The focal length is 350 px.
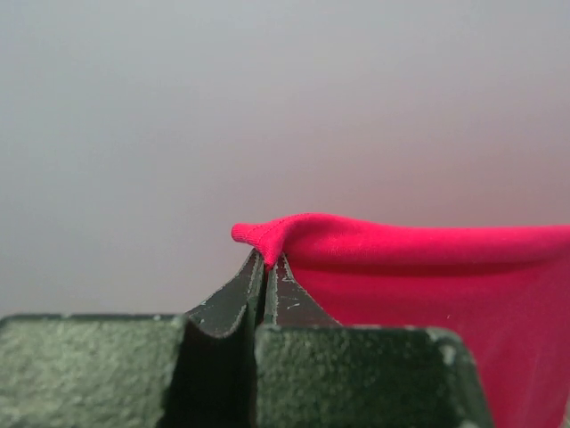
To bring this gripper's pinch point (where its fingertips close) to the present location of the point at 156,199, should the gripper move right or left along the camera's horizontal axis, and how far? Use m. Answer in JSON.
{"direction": "left", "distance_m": 0.103}

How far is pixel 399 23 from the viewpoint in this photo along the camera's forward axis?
309 millimetres

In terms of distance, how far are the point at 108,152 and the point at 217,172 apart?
8.8 centimetres

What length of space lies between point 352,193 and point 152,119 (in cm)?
19.5

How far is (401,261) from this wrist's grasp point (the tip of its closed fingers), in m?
0.063

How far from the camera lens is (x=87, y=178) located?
0.276 metres

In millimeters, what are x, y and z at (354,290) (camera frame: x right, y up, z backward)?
(34, -35, -167)

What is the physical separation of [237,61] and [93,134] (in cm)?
12.6

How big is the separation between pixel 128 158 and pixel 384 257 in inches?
8.63

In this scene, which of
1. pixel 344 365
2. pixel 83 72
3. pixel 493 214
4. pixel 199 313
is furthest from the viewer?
pixel 493 214

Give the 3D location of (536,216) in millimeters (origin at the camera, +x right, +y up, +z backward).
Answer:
(328, 0, -448)

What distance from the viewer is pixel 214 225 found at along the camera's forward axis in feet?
1.042

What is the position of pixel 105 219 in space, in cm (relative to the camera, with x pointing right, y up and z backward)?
(-14.9, -0.3, -28.9)

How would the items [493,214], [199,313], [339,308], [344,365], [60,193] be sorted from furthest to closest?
[493,214]
[60,193]
[339,308]
[199,313]
[344,365]

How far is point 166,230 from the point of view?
307 millimetres

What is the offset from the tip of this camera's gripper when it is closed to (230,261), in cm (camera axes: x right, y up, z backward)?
(-4.5, -2.6, -18.4)

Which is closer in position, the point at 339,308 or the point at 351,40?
the point at 339,308

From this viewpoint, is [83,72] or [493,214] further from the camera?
[493,214]

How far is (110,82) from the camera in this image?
25.9 cm

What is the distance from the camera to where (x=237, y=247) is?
1.089 ft

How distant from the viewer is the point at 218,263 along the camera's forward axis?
33.1cm

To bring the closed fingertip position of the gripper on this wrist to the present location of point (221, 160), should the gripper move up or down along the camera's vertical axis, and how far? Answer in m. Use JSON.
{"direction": "up", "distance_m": 0.066}

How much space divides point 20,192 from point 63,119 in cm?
6.6

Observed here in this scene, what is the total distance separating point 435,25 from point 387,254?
268 millimetres

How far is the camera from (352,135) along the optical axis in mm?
329

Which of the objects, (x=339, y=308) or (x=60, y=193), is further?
(x=60, y=193)

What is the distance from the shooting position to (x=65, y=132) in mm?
261
